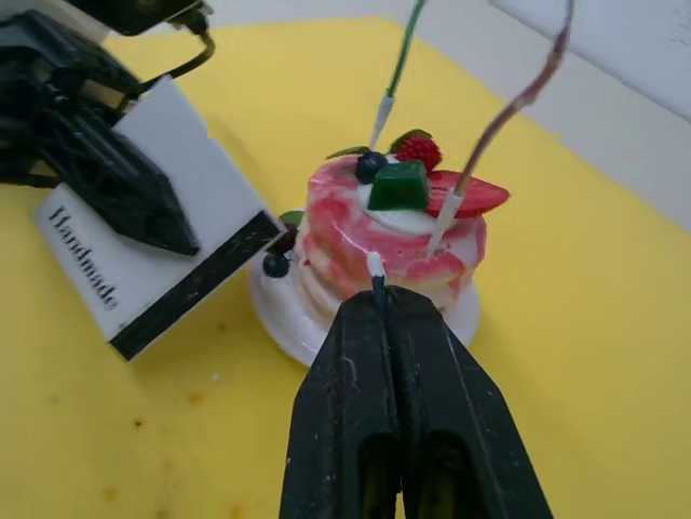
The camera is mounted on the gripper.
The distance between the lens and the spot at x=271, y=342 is 20.6 centimetres.
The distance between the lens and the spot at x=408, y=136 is 18.6 centimetres.
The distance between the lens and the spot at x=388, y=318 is 8.2 centimetres.
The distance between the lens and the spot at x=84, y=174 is 16.0 centimetres.
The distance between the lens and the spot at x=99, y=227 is 17.1 centimetres.
